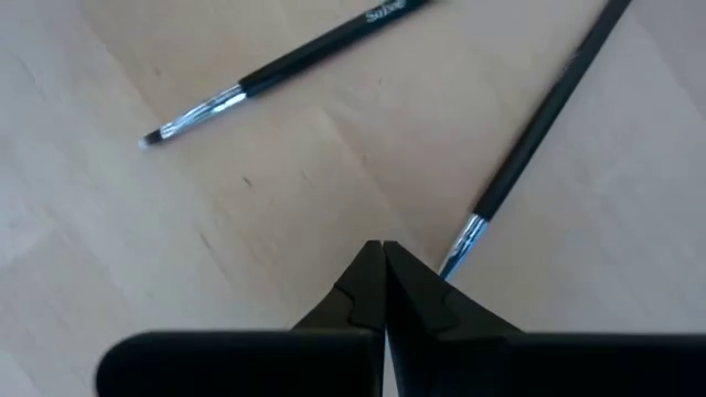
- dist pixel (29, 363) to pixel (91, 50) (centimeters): 11
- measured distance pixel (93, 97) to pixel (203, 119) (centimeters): 4
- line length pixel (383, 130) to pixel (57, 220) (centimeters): 12
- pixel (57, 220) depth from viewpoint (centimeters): 12
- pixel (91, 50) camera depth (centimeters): 12
